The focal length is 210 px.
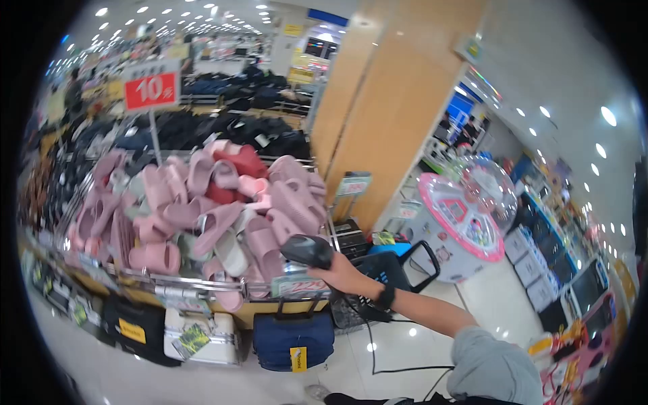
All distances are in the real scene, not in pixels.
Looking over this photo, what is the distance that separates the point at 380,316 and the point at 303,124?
1.617 meters

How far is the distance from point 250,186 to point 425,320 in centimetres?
80.4

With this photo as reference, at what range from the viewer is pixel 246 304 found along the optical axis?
0.822 m

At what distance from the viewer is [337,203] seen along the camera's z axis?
1.227 metres

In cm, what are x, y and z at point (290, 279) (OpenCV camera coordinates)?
(-11.3, 19.0, 53.5)

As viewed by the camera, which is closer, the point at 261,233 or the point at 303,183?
the point at 261,233

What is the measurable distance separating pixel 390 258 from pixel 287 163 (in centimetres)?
79.1

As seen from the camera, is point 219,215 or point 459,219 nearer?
point 219,215

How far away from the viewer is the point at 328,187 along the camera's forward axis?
3.973 feet

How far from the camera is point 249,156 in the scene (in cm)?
95.9

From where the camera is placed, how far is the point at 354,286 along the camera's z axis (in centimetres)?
37.0

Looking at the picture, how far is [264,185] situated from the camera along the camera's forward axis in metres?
0.889

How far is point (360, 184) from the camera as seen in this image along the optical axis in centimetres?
114.1

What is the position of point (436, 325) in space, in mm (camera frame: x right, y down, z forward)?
(204, 228, 321)

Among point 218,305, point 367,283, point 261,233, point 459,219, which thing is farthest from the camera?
point 459,219

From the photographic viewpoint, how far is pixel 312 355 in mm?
836

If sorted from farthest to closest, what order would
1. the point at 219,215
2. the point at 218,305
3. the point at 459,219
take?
the point at 459,219 → the point at 218,305 → the point at 219,215

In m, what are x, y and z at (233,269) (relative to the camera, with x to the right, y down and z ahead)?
(-0.321, 0.196, 0.599)

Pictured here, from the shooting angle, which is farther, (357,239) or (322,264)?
(357,239)

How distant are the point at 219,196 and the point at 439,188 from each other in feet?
6.611

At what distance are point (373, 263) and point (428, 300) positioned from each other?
997 mm

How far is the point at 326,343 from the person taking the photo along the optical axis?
2.638ft

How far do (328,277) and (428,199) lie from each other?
5.240 feet
